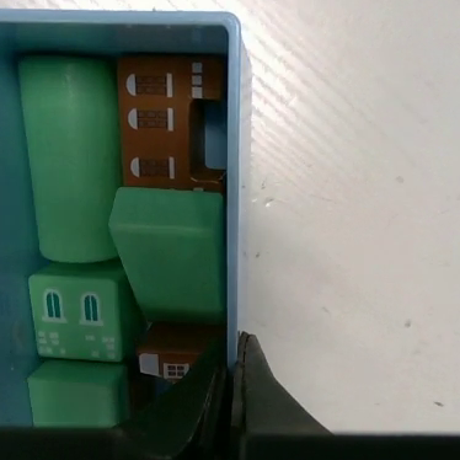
False or true: from the camera, it is false that the brown block located at (164, 90) is left of the green cylinder located at (68, 92)? Answer: true
To crop away whatever lies beyond the brown block located at (164, 90), on the side opposite the green cube located at (71, 394), which edge of the image would you trim, right or left? Answer: right
In a swap of the green block located at (166, 231) and the green cube located at (71, 394), is the green cube located at (71, 394)'s trip across the image toward the right or left? Answer: right
